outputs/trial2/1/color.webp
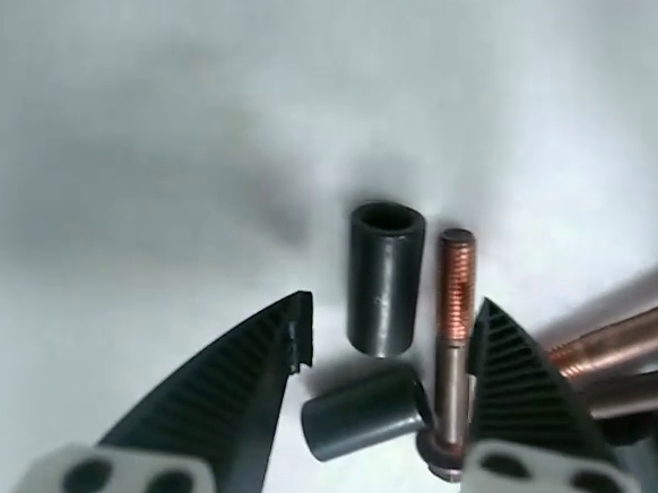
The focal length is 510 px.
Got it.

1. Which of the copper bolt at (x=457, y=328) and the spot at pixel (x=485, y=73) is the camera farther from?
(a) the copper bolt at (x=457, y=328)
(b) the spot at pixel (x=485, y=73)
a
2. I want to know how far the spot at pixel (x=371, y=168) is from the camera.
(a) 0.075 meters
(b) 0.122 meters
b
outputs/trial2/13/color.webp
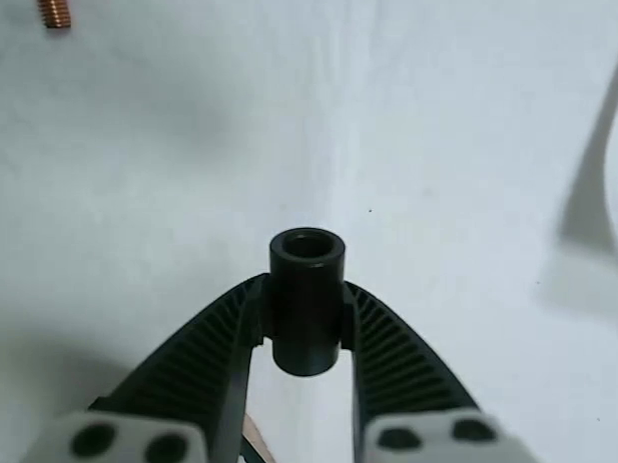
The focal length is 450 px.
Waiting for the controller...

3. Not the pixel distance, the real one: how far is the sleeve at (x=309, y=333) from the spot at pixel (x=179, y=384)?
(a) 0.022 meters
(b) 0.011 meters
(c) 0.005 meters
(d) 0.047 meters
d
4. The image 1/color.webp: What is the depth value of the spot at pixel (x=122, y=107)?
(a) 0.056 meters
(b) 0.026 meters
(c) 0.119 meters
c
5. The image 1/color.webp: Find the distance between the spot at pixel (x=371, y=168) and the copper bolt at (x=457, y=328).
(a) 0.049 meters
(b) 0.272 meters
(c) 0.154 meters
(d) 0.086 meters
a
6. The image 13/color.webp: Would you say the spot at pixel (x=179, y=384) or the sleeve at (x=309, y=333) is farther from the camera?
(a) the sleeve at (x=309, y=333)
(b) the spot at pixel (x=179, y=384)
a
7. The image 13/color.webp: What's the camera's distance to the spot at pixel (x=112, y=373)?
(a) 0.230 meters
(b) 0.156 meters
a
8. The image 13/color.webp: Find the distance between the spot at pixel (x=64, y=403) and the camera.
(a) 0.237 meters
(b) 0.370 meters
a
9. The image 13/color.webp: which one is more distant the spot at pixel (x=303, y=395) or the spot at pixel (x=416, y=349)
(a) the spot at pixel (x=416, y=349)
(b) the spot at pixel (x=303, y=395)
b
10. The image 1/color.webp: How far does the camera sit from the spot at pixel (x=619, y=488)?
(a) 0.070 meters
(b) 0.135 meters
a
